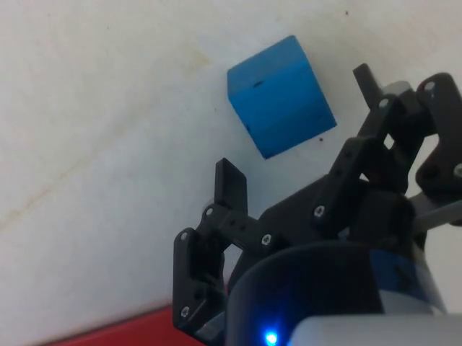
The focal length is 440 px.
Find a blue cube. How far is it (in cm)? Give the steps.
Position in the image: (281, 96)
Edges: (241, 119), (316, 78)
Size in the image = sqrt((316 - 241)^2 + (119 - 78)^2) = 85 px
Actual size: about 4.7 cm
Distance = focal length * actual size / size in the image = 440 * 4.7 / 85 = 24.3 cm
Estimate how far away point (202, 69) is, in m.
0.295
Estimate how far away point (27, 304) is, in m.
0.416
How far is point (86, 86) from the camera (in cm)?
30.0
